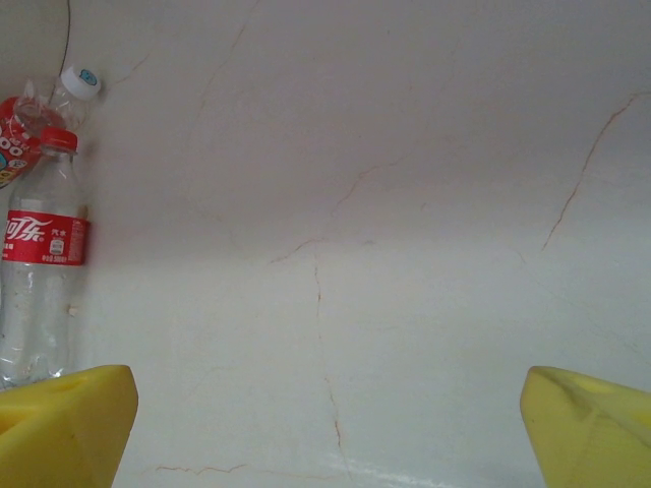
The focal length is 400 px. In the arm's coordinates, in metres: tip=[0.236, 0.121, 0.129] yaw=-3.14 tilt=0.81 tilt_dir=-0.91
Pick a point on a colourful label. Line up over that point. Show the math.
Colourful label: at (39, 238)
Where the gripper would land: (459, 344)
Offset right in the picture ≈ -0.346 m
Offset up in the picture ≈ 0.074 m
Picture right, in the arm's axes = (cos(yaw), sin(yaw)) = (cos(-3.14), sin(-3.14)) = (-1.000, -0.002)
Picture up, in the arm's axes = (-sin(yaw), cos(yaw)) = (0.002, -1.000)
Move = offset right × picture right + offset up × picture up = -0.346 × (-1.000, -0.002) + 0.074 × (0.002, -1.000) = (0.346, -0.073) m
New position = tip + move = (0.236, 0.121) + (0.346, -0.073) = (0.582, 0.048) m
Distance to move = √(0.346² + (-0.073)²) = 0.354 m
Lined up before the move (within 0.02 m)? 0.354 ≥ 0.02, so no
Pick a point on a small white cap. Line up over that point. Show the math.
Small white cap: at (79, 81)
Where the gripper would land: (459, 344)
Offset right in the picture ≈ -0.341 m
Offset up in the picture ≈ 0.229 m
Picture right, in the arm's axes = (cos(yaw), sin(yaw)) = (cos(-3.14), sin(-3.14)) = (-1.000, -0.002)
Picture up, in the arm's axes = (-sin(yaw), cos(yaw)) = (0.002, -1.000)
Move = offset right × picture right + offset up × picture up = -0.341 × (-1.000, -0.002) + 0.229 × (0.002, -1.000) = (0.341, -0.228) m
New position = tip + move = (0.236, 0.121) + (0.341, -0.228) = (0.577, -0.107) m
Distance to move = √(0.341² + (-0.228)²) = 0.410 m
Lined up before the move (within 0.02 m)? 0.410 ≥ 0.02, so no
